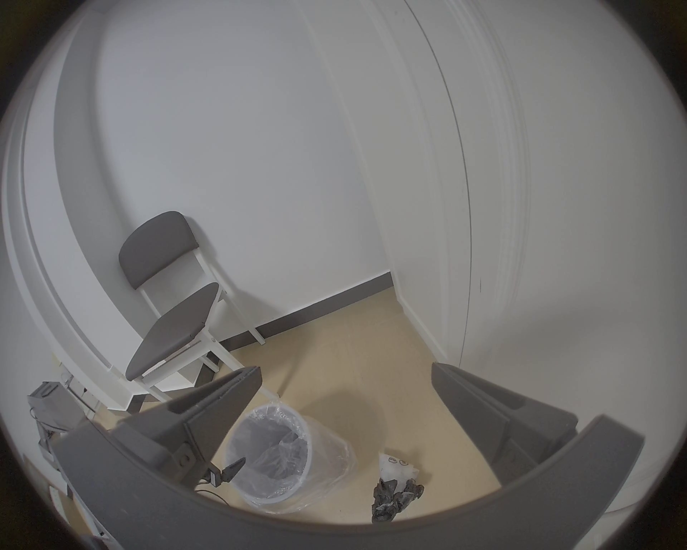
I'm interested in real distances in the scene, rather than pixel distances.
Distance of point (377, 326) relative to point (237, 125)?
100.1 centimeters

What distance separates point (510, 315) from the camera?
17.2 centimeters

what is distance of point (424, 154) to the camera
21.3 centimeters

